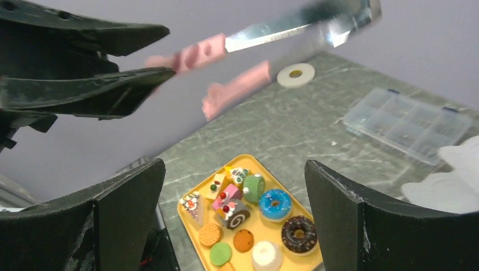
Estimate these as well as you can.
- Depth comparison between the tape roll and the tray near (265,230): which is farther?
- the tape roll
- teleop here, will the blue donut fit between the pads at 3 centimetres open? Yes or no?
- no
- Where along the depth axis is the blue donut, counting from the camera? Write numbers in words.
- fifty centimetres
